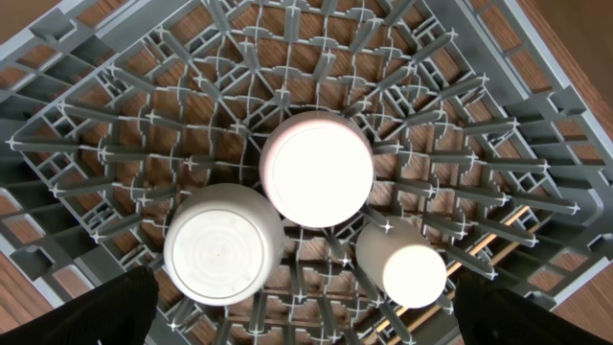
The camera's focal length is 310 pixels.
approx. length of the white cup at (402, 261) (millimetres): 100
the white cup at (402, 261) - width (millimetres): 62
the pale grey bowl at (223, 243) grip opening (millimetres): 103
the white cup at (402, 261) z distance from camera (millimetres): 272
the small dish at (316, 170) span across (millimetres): 104
